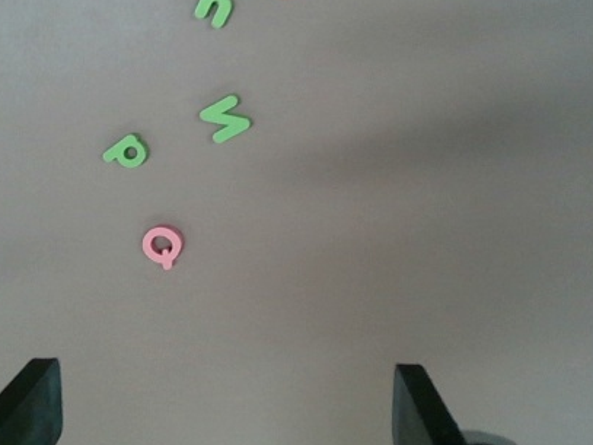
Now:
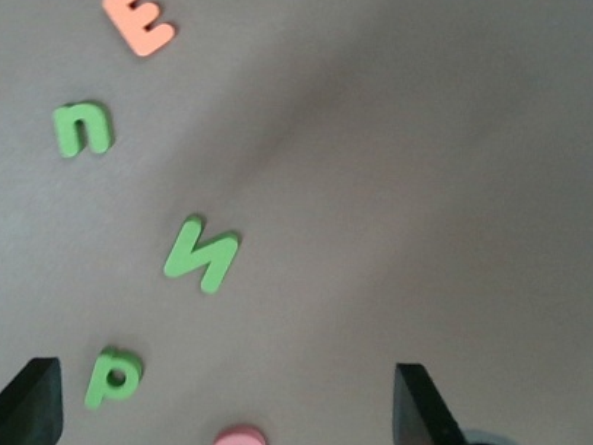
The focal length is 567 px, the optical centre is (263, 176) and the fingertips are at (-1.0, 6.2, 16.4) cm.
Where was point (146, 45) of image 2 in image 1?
out of view
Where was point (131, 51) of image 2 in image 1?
out of view
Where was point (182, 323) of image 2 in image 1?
[187, 148]
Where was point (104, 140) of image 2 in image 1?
[221, 22]
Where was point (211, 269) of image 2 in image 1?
[225, 129]
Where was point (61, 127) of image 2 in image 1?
out of view
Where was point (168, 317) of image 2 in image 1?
[182, 140]
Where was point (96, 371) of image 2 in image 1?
[123, 141]
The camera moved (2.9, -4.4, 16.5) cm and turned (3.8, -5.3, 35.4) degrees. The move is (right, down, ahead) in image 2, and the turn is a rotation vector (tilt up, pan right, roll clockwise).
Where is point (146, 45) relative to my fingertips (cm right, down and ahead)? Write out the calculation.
Match in image 1: out of view, so can't triangulate
Depth ≈ 26.0 cm
Right of the camera = (x − centre x) × depth ÷ focal length = (146 − 263) × 26.0 ÷ 567 = -5.4 cm
Down from the camera = (y − centre y) × depth ÷ focal length = (45 − 176) × 26.0 ÷ 567 = -6.0 cm
From the fingertips = (right, down, depth) − fingertips = (-5.4, -6.0, 26.0) − (-1.0, 6.2, 16.4) = (-4.4, -12.2, 9.6) cm
Is that point where the fingertips would close? no
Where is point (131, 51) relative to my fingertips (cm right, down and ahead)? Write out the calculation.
Match in image 1: out of view, so can't triangulate
Depth ≈ 26.7 cm
Right of the camera = (x − centre x) × depth ÷ focal length = (131 − 263) × 26.7 ÷ 567 = -6.2 cm
Down from the camera = (y − centre y) × depth ÷ focal length = (51 − 176) × 26.7 ÷ 567 = -5.9 cm
From the fingertips = (right, down, depth) − fingertips = (-6.2, -5.9, 26.7) − (-1.0, 6.2, 16.4) = (-5.2, -12.1, 10.3) cm
Is that point where the fingertips would close? no
